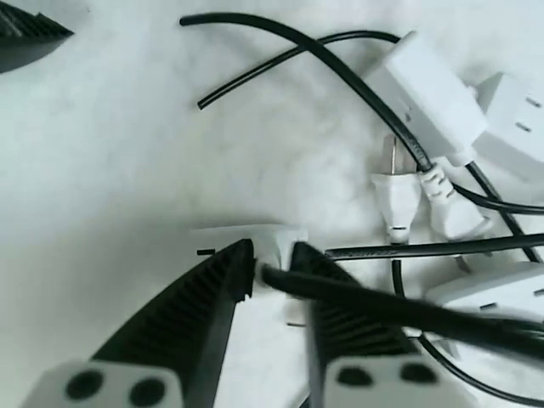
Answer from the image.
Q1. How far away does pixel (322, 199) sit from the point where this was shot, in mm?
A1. Relative to the camera, pixel (322, 199) sits at a depth of 171 mm.

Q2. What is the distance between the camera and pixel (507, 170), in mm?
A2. Measured from the camera, pixel (507, 170) is 178 mm away.

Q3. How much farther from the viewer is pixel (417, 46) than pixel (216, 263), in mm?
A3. Along the viewing axis, pixel (417, 46) lies beyond pixel (216, 263) by 33 mm.

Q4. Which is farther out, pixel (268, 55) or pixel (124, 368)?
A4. Looking at pixel (268, 55) and pixel (124, 368), the one further back is pixel (268, 55).

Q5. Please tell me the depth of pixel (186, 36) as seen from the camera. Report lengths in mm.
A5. Pixel (186, 36) lies at roughly 174 mm from the camera.

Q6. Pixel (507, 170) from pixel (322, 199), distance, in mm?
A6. The actual distance between pixel (507, 170) and pixel (322, 199) is close to 87 mm.

